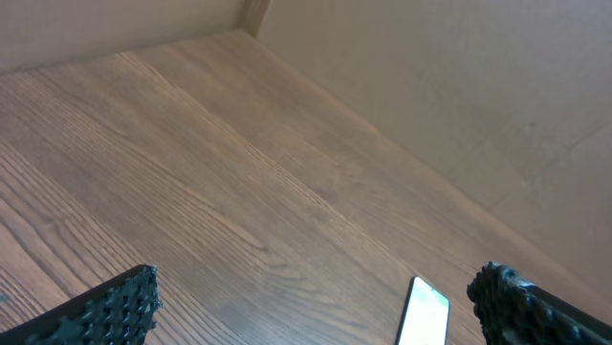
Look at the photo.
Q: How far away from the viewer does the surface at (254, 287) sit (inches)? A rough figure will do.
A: 16
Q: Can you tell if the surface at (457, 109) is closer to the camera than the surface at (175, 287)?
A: no
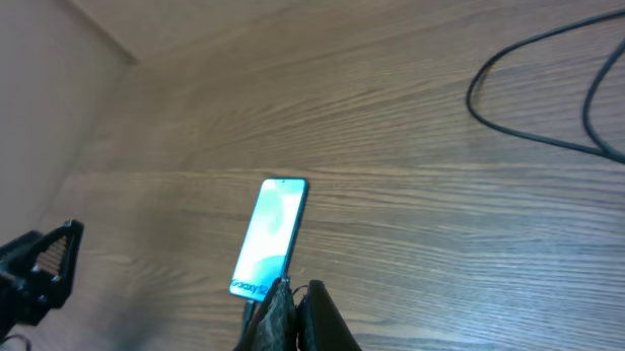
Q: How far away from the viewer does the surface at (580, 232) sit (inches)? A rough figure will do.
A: 11
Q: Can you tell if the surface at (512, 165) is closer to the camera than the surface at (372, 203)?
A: yes
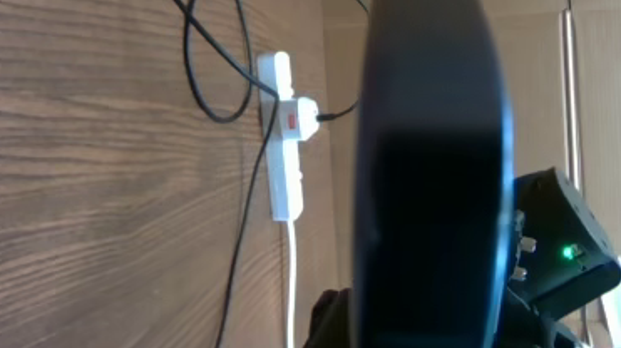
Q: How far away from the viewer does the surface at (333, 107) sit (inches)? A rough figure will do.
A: 39
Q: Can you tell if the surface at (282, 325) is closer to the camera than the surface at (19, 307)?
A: no
